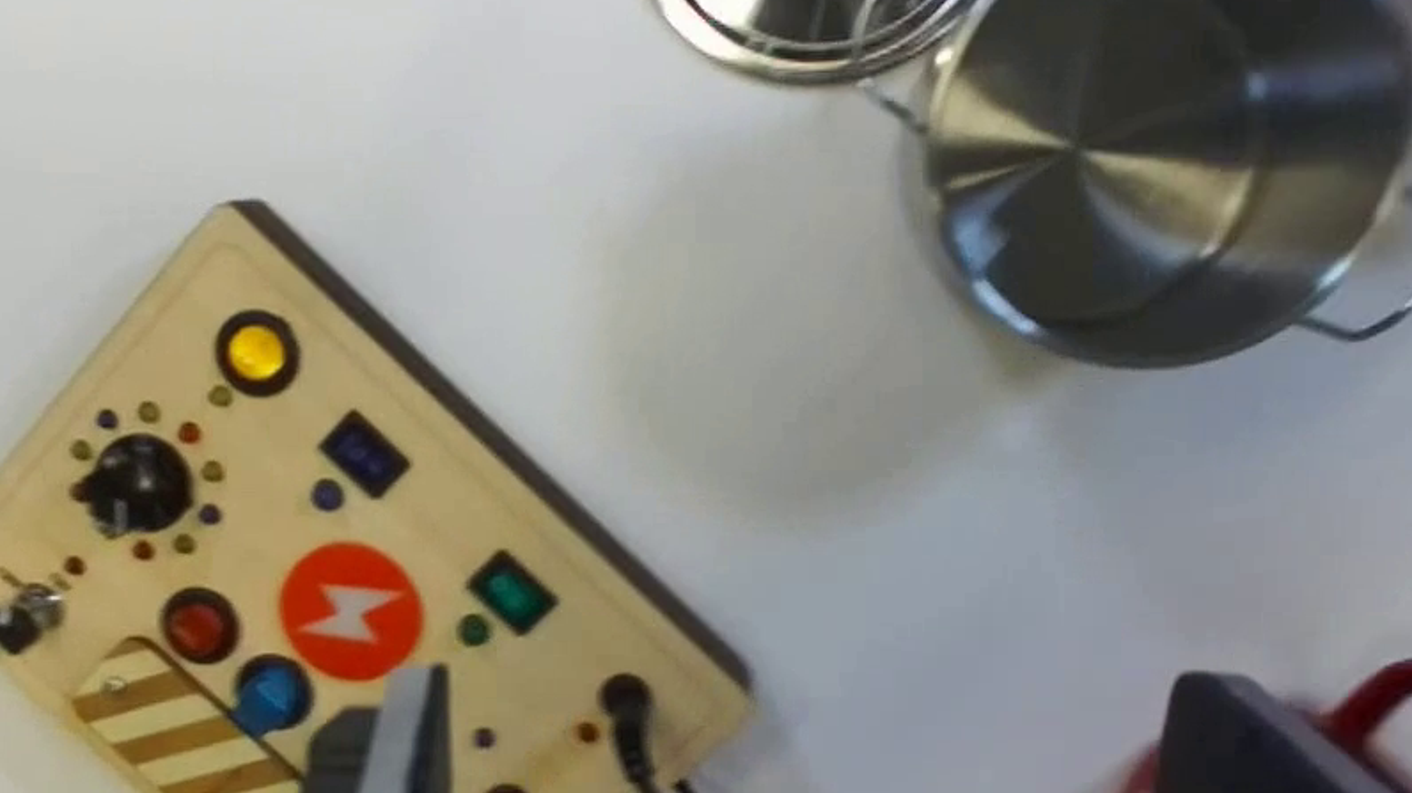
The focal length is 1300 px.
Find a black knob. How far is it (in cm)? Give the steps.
Pixel: (141, 485)
Edges: (101, 452), (172, 523)
Size in the image = √((172 − 101)² + (523 − 452)²) = 100 px
Physical size ≈ 2.7 cm
Distance = focal length × physical size / size in the image = 1300 × 2.7 / 100 = 35.1 cm
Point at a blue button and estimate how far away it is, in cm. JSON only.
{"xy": [274, 696], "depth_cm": 35.9}
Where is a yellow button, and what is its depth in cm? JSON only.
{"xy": [256, 352], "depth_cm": 33.8}
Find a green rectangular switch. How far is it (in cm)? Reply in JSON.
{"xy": [509, 591], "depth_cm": 34.7}
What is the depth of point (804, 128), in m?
0.336
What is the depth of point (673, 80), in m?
0.336
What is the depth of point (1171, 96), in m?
0.273
